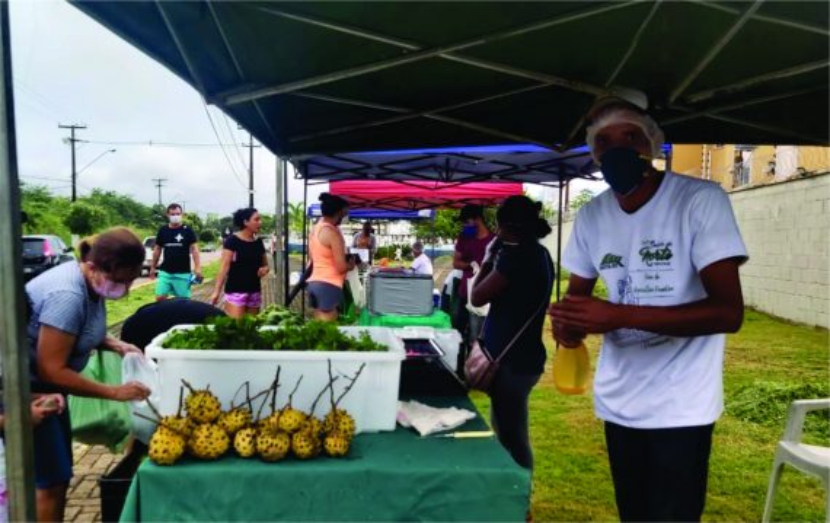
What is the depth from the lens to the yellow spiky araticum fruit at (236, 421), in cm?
189.7
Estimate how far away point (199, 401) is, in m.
1.900
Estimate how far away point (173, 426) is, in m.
1.834
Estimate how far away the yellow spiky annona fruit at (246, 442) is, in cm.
184.6
